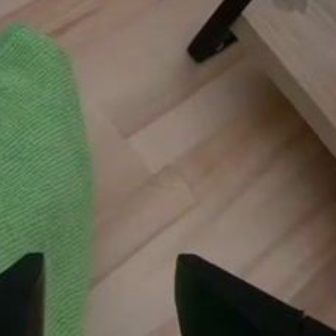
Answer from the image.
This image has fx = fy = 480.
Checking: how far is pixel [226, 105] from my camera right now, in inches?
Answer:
11.0 in.
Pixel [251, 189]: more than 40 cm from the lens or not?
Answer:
No.
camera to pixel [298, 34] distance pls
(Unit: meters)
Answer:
0.257 m.
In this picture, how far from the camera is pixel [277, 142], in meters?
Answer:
0.284 m.
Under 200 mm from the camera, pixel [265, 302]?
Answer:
Yes.
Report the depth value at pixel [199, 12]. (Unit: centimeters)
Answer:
29.5 cm.
